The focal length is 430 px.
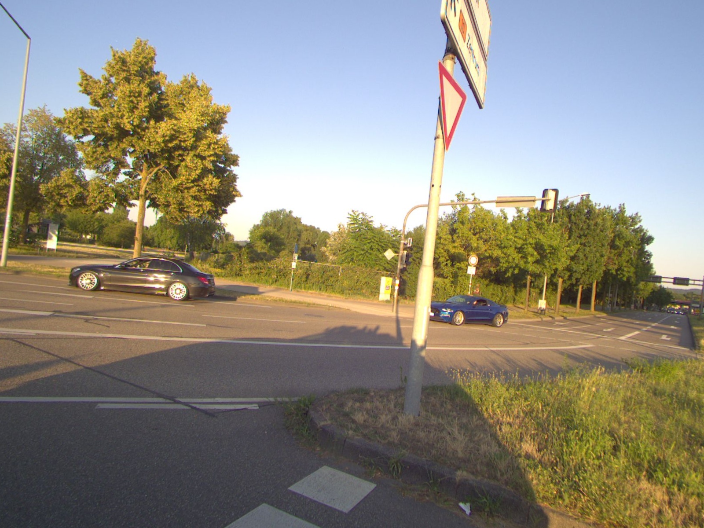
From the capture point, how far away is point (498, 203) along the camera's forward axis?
758 inches

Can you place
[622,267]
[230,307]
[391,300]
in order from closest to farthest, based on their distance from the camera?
[230,307] < [391,300] < [622,267]

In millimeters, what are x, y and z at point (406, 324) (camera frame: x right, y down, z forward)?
(2114, 2270, 16597)

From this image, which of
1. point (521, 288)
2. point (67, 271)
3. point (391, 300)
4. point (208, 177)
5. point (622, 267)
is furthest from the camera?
point (622, 267)

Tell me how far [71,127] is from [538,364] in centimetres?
1991

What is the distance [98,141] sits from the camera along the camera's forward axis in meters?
20.9

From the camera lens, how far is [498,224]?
31353mm

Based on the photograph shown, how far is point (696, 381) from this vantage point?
8.00 meters

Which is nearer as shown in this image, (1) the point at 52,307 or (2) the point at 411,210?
(1) the point at 52,307

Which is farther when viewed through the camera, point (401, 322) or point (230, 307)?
point (401, 322)

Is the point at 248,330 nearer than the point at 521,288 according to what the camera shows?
Yes

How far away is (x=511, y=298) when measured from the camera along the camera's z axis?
45.0m

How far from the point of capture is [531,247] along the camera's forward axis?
31980mm

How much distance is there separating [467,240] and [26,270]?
25910mm

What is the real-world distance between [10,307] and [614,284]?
264ft

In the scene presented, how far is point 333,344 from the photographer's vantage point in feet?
32.1

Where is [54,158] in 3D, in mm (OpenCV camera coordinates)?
(-19474, -6650, 29580)

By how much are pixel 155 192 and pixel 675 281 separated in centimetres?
8177

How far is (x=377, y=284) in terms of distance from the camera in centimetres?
3050

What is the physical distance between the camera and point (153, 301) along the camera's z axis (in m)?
14.6

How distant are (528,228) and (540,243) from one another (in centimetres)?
221

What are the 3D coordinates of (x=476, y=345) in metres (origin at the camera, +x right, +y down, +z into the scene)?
(3.67, 2.32, 12.54)

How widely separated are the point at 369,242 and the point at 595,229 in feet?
70.9
